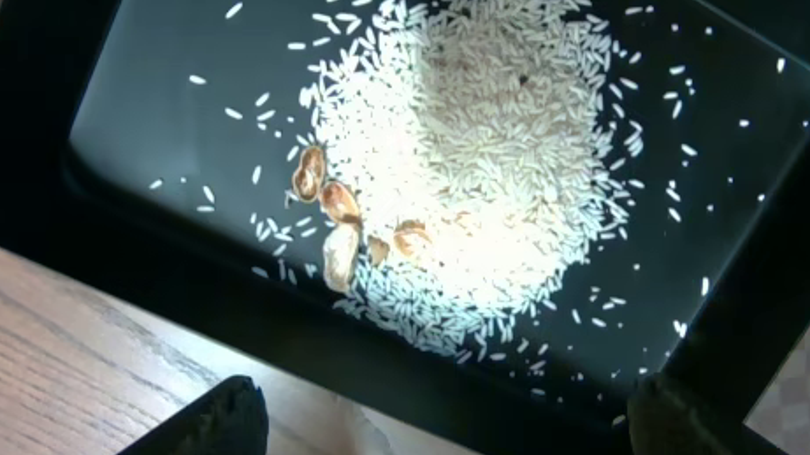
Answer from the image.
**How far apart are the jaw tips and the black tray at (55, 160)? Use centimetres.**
18.2 centimetres

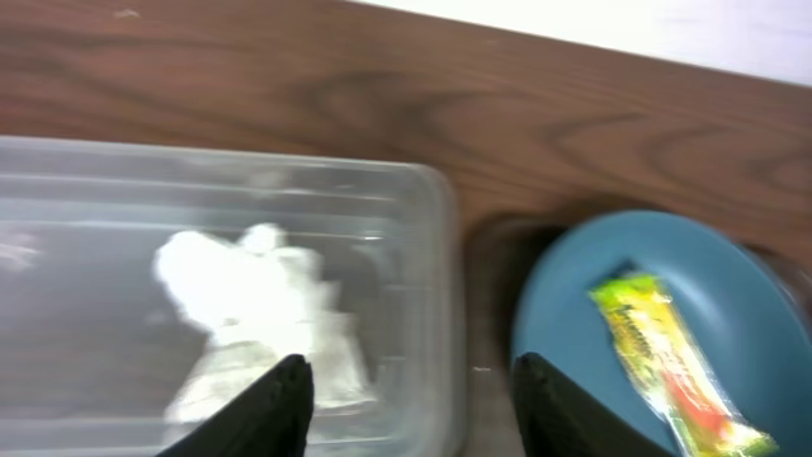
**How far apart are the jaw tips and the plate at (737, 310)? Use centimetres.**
29.8 centimetres

